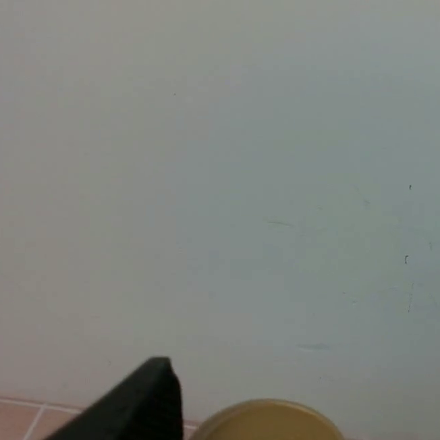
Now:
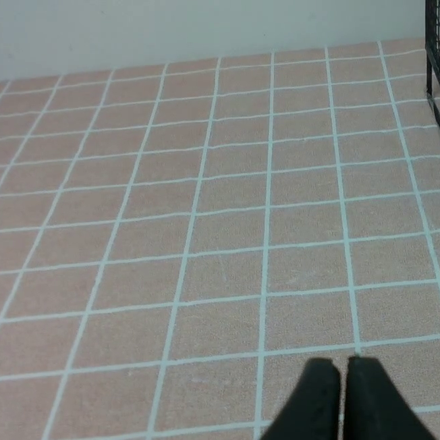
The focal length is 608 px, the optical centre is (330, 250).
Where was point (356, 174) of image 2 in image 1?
out of view
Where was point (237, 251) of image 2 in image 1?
out of view
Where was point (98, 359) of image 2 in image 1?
out of view
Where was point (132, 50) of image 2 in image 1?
hidden
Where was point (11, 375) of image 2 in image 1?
out of view
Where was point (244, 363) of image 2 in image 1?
out of view
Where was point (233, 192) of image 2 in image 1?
out of view
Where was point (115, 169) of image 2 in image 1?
out of view
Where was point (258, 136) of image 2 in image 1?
out of view
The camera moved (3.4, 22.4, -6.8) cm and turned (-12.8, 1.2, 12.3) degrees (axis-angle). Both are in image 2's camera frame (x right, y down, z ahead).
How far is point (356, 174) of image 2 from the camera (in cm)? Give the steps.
Match in image 1: out of view, so can't triangulate
Depth ≈ 40.4 cm
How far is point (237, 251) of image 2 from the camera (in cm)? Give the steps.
Match in image 1: out of view, so can't triangulate
Depth ≈ 35.5 cm
